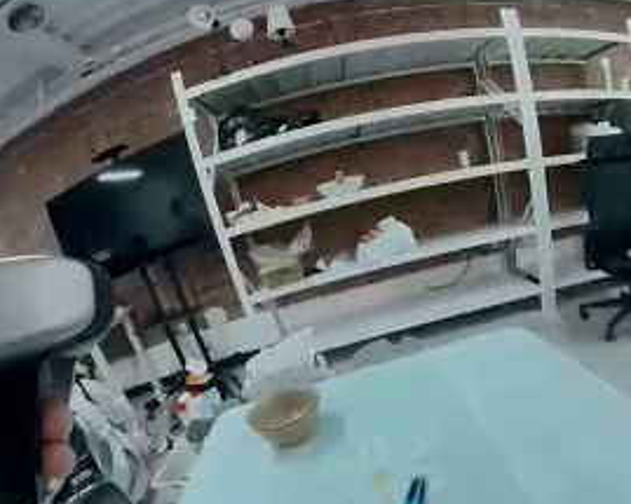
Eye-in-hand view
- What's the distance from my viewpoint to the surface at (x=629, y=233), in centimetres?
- 160.1 cm
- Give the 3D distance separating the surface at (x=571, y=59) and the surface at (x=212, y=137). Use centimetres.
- 278.6 cm
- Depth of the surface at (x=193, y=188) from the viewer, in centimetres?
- 237.5 cm
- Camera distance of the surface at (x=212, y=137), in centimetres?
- 260.0 cm
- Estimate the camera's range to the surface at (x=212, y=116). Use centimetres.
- 257.8 cm
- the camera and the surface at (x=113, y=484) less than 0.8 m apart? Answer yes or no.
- no
